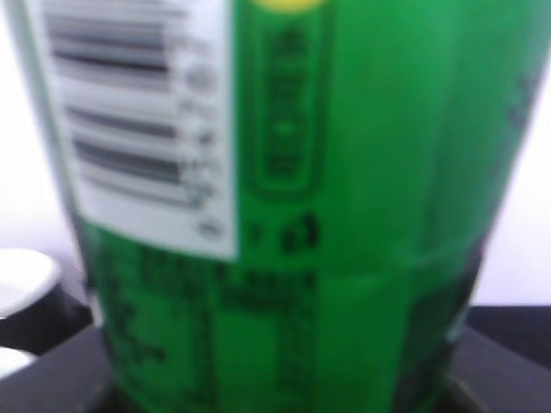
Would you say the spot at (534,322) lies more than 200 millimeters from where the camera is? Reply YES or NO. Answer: YES.
